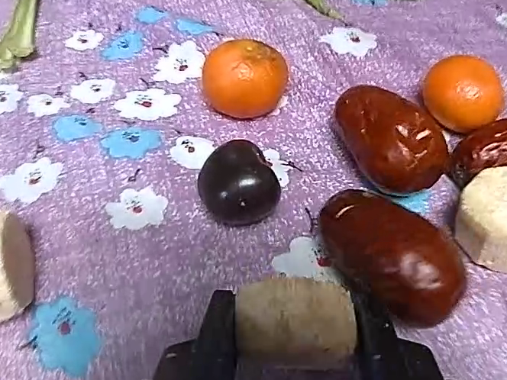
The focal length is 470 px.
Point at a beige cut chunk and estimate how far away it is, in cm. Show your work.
Position in the image: (289, 320)
Edges: (236, 323), (356, 323)
Size in the image = 356 - 236 = 120 px
Physical size ≈ 2.8 cm
Depth = focal length · physical size / size in the image = 470 · 2.8 / 120 = 11.0 cm
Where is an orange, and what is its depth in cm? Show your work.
Position in the image: (242, 72)
Edges: (202, 70), (284, 87)
Size in the image = √((284 - 202)² + (87 - 70)²) = 84 px
Physical size ≈ 3.2 cm
Depth = focal length · physical size / size in the image = 470 · 3.2 / 84 = 17.9 cm
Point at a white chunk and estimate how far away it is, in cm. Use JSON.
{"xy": [505, 210], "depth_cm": 13.7}
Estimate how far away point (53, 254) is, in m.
0.14
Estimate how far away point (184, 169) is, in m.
0.17
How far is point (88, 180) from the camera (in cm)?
16.4
